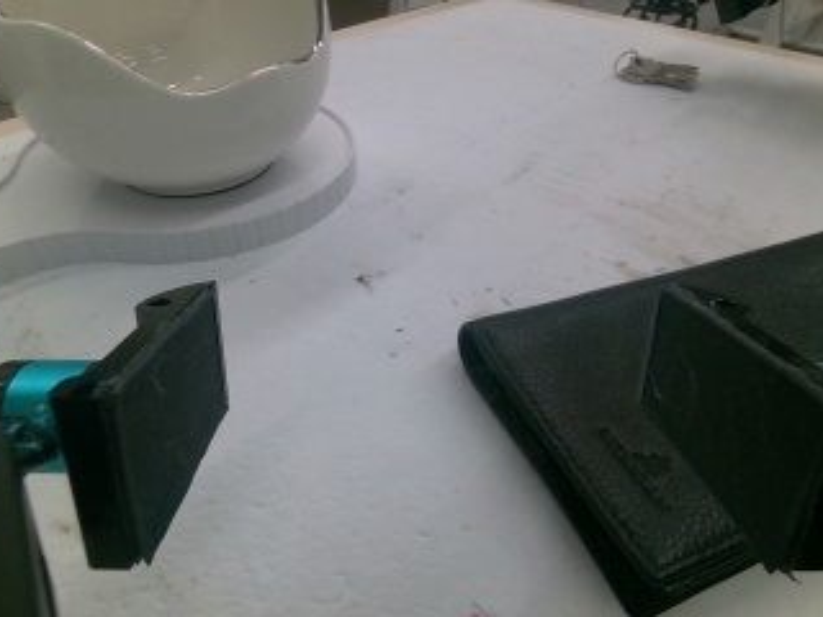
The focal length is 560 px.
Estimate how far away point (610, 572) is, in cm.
13.5
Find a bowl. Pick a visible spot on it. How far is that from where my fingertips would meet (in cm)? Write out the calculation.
Where the fingertips would meet: pixel (434, 339), depth ~ 11.2 cm
Bowl: pixel (135, 109), depth ~ 19.6 cm
Ahead = object depth - fingertip depth = 19.6 - 11.2 = 8.4 cm
Right of the fingertips ~ -9.8 cm
Down from the fingertips ~ -7.7 cm
Total distance = sqrt(ahead**2 + right**2 + down**2) = sqrt(8.4**2 + (-9.8)**2 + (-7.7)**2) = 15.0 cm
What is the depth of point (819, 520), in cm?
6.7
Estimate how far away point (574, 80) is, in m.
0.425
